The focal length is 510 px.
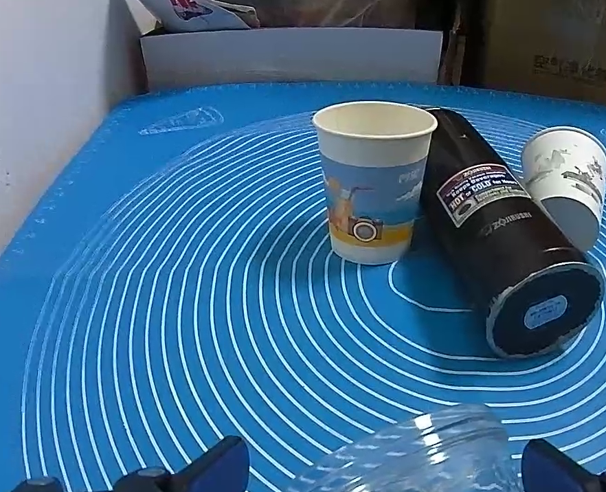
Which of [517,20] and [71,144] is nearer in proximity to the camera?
[71,144]

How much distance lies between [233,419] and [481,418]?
0.134m

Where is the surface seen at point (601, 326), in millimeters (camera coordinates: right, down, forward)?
(173, 43, 259)

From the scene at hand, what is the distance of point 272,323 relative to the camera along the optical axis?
27.9cm

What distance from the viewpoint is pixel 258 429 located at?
8.84 inches

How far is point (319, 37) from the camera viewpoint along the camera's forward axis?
0.547 metres

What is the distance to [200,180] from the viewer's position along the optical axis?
0.406 m

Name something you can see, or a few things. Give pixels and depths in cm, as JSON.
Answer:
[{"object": "white paper cup", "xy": [569, 185], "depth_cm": 28.8}, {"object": "black thermos", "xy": [510, 260], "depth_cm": 22.3}, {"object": "upright paper cup", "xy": [373, 192], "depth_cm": 27.7}, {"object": "blue mat", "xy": [112, 322], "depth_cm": 28.7}]

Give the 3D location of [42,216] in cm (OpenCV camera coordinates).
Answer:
(-22.0, -3.2, 39.1)

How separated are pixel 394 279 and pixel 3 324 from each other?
0.254 metres

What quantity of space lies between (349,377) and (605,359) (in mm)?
143

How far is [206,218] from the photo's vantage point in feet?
1.185

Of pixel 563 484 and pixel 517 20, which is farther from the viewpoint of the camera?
pixel 517 20

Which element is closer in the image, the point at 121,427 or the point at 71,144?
the point at 121,427

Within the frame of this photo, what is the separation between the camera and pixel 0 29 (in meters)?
0.344

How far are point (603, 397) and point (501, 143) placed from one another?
0.285 metres

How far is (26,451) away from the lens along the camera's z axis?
21.8 cm

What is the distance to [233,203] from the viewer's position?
37.9cm
